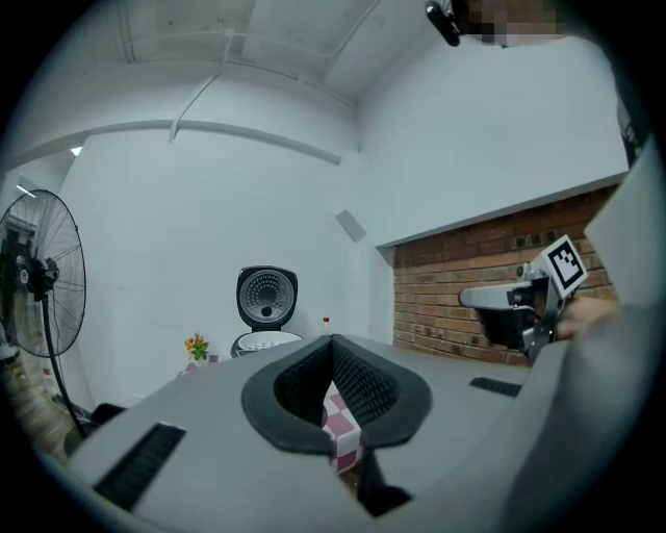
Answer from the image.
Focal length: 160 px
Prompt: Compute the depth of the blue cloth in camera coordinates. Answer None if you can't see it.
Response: None

Prompt: Quick one: depth of the spot at pixel (361, 274)?
Response: approximately 1.005 metres

Prompt: Looking at this photo, what's the depth of the spot at pixel (446, 166)?
Response: approximately 0.566 metres

Prompt: Where in the image do you see the cooker, and how far from the camera (in metres)? Answer None if you can't see it.
Response: (265, 318), 0.631 metres

